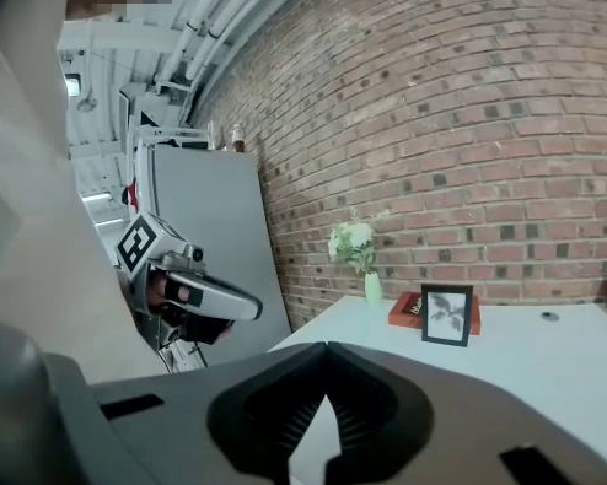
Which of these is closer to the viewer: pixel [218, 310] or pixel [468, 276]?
pixel [218, 310]
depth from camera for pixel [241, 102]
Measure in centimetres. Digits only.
109.4
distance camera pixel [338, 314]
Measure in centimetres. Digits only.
62.0
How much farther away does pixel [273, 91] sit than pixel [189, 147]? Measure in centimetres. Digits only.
16.0
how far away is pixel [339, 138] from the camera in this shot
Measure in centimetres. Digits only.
67.0
